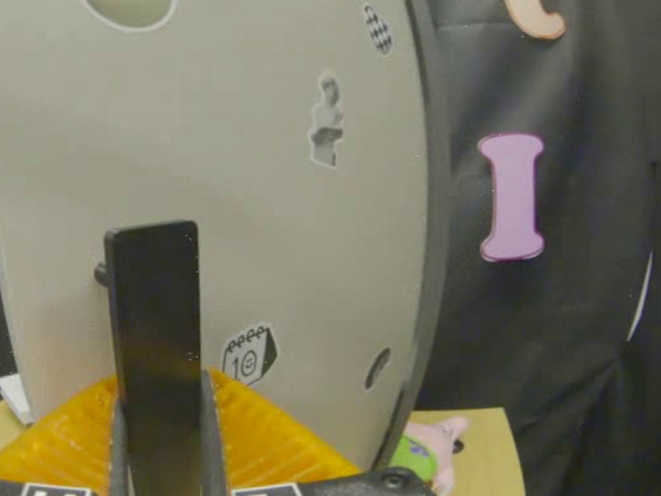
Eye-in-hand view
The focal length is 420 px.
Tell me the distance from the viewpoint to point (456, 53). -> about 83.0 cm
Tell me the distance from the viewpoint to point (455, 390). -> about 102.2 cm
Tell me the distance from the viewpoint to point (337, 468). -> about 9.3 cm
Tell me the distance from the viewpoint to point (453, 291). -> about 96.5 cm
Tell me the distance from the viewpoint to point (478, 114). -> about 86.1 cm
Tell me the distance from the viewpoint to point (83, 470). -> about 7.4 cm
